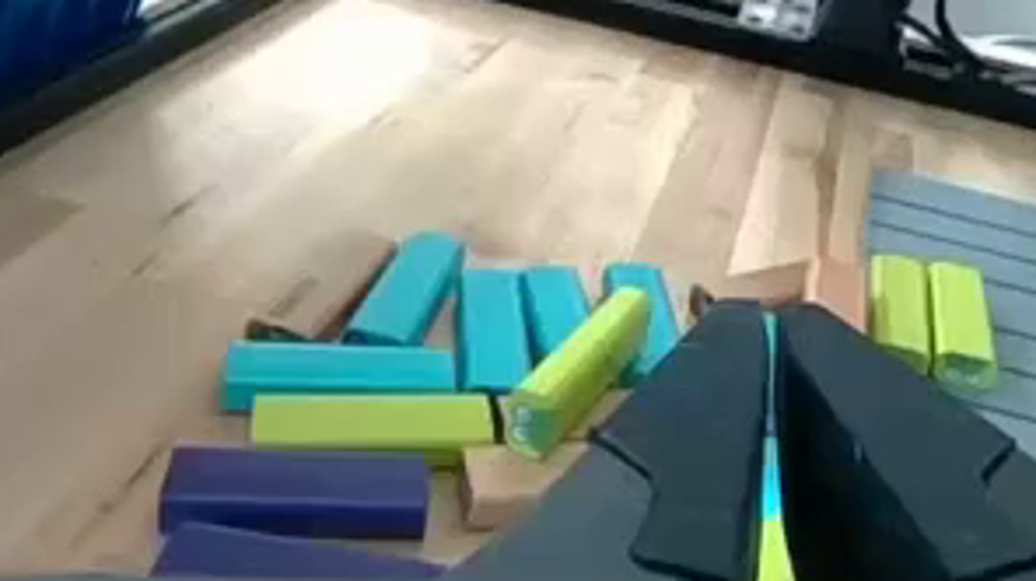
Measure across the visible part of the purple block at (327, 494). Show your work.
Physical size ≈ 7.2 cm
Edges: (167, 488), (426, 498)
Size in pixels = √((426 - 167)² + (498 - 488)²) = 259 px
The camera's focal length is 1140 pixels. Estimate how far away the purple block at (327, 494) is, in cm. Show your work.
Distance = focal length · physical size / size in pixels = 1140 · 7.2 / 259 = 31.7 cm
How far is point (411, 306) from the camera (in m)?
0.41
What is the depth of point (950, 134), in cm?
70.9
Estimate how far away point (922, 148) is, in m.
0.68
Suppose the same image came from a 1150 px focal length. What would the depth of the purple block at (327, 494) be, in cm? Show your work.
Distance = focal length · physical size / size in pixels = 1150 · 7.2 / 259 = 32.0 cm
